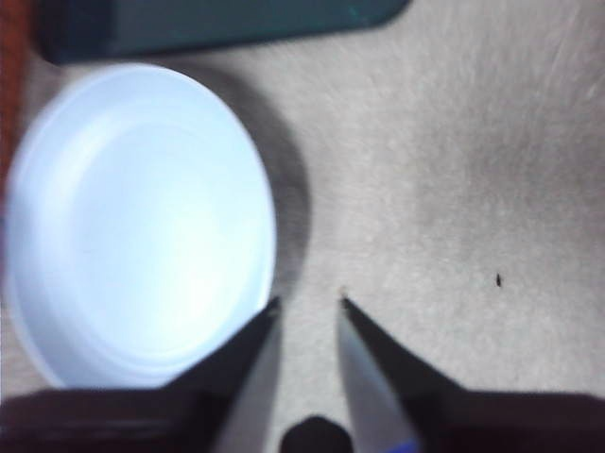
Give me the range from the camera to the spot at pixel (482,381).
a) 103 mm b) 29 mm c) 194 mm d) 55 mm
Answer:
c
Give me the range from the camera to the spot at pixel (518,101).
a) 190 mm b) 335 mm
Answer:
a
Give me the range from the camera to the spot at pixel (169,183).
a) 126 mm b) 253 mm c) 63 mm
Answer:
b
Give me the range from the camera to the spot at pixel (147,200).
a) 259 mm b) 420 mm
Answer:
a
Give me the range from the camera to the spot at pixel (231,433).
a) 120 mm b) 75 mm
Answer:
b
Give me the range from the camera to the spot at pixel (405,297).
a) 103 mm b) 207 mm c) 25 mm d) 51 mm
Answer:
b
